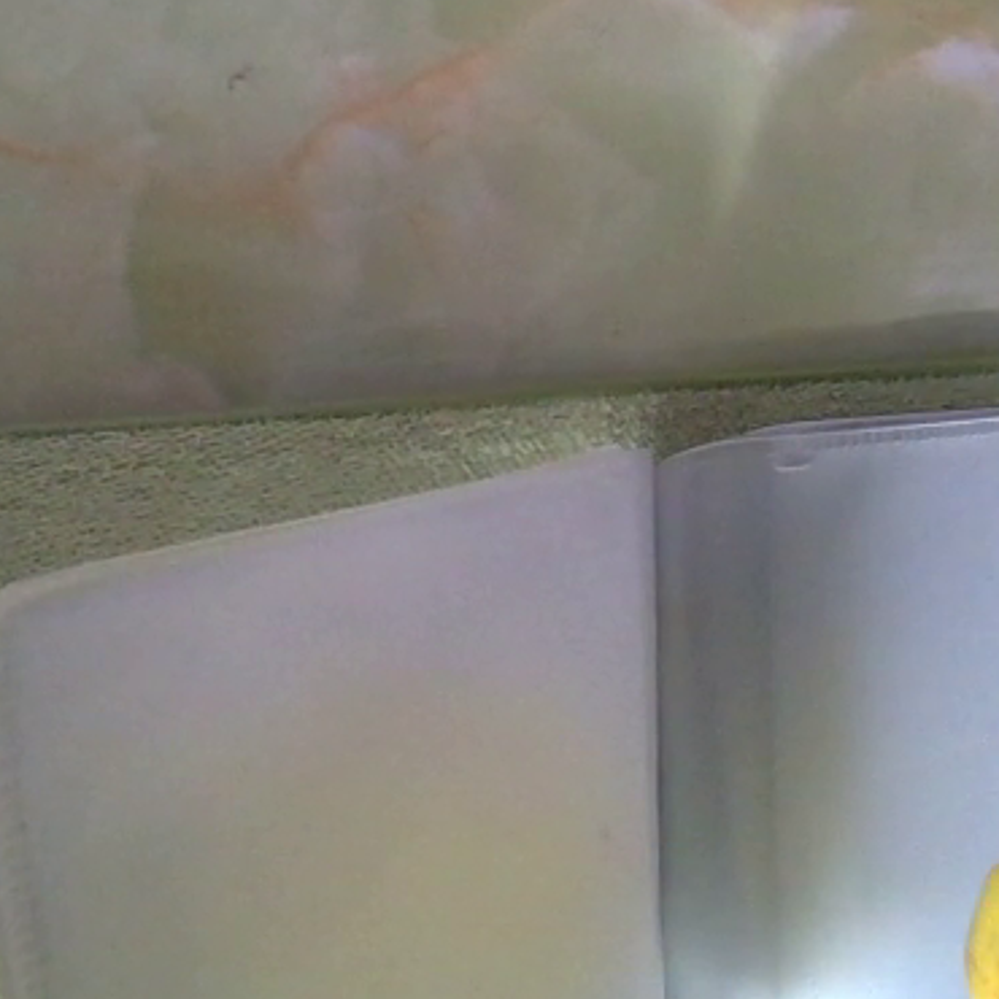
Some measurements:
Please report the left/right offset of the card holder near (238, 441) from the gripper. Give it in cm. No need to be exact.
Answer:
Just about 2 centimeters to the left.
With 3 centimeters more along my pointing direction, would I still be short of the card holder near (238, 441)? Reply YES or NO.
Answer:
NO
